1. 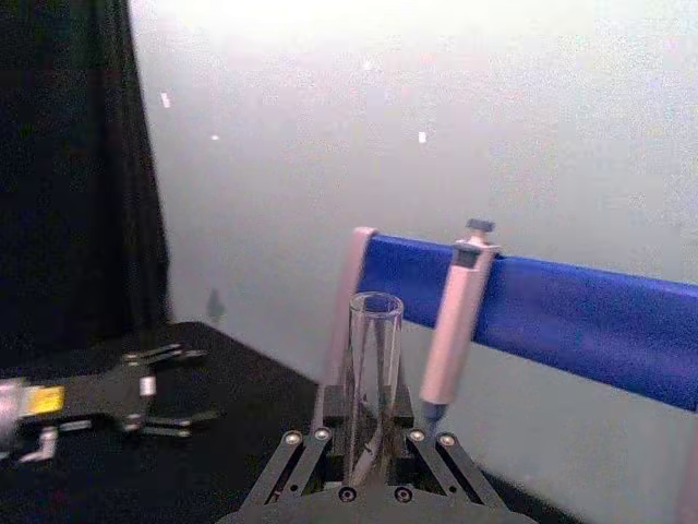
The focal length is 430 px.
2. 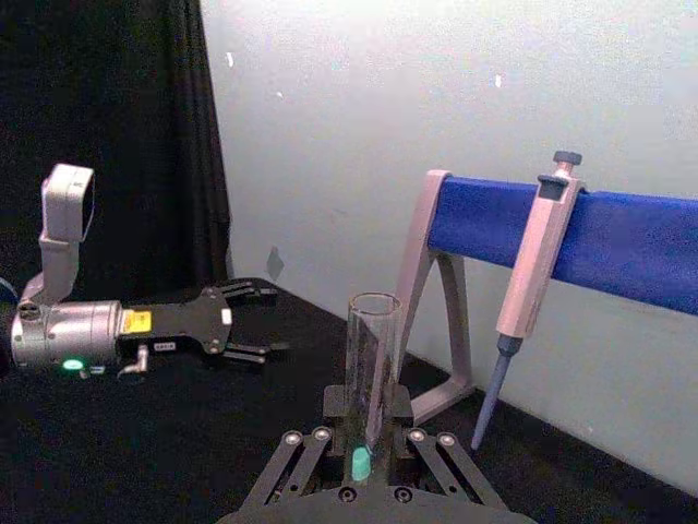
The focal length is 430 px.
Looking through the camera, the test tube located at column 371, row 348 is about 13.2 cm away.
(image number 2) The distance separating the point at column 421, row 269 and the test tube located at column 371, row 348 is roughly 28.8 cm.
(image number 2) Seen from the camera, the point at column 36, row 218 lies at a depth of 81.4 cm.
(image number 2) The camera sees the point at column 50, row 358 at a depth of 35.2 cm.
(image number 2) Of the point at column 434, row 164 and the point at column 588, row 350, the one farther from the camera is the point at column 434, row 164.
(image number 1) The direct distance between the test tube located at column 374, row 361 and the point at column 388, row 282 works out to 25.1 cm.
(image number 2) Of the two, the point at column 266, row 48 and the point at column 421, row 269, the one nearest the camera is the point at column 421, row 269.
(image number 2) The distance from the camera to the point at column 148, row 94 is 90.8 cm.
